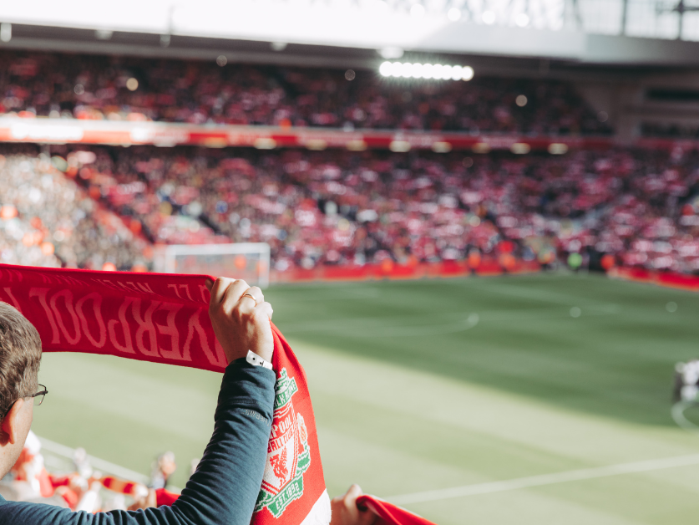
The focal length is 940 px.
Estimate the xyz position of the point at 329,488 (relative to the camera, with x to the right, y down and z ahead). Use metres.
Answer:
(-0.35, 3.98, 16.62)

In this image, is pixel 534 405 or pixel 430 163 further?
pixel 430 163

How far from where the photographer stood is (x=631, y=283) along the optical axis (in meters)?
45.1

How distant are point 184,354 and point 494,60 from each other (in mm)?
54344

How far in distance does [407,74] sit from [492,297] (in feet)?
48.0

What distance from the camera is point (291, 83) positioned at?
173 ft

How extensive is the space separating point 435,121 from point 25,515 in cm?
5384

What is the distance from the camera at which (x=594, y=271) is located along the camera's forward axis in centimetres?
4846

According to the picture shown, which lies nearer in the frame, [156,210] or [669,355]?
[669,355]

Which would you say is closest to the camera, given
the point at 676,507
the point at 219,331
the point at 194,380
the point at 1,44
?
the point at 219,331

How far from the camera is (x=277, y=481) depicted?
2.68 meters

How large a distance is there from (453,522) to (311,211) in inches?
1292

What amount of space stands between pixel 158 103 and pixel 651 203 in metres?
27.2

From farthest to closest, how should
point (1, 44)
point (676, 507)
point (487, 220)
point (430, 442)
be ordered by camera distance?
point (487, 220) → point (1, 44) → point (430, 442) → point (676, 507)

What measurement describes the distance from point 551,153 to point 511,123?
4.19m

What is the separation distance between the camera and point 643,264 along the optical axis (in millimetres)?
46515

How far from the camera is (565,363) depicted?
27.7 metres

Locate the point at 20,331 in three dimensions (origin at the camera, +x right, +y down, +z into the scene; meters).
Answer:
(-0.83, 0.17, 2.37)

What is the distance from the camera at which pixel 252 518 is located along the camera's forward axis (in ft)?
8.66

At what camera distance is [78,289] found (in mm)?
3559

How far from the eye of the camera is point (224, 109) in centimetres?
4801

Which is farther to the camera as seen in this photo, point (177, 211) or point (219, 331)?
point (177, 211)

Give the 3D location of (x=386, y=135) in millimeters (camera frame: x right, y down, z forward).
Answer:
(2025, -7027, 52126)
